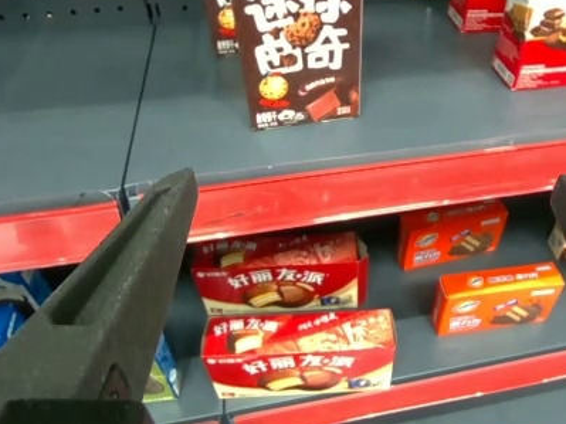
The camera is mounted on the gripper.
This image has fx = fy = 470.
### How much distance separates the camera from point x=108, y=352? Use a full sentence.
In camera coordinates, point x=108, y=352 has a depth of 3.2 in.

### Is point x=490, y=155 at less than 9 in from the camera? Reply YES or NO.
NO

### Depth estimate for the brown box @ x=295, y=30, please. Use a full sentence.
The brown box @ x=295, y=30 appears at a camera distance of 13.1 in.

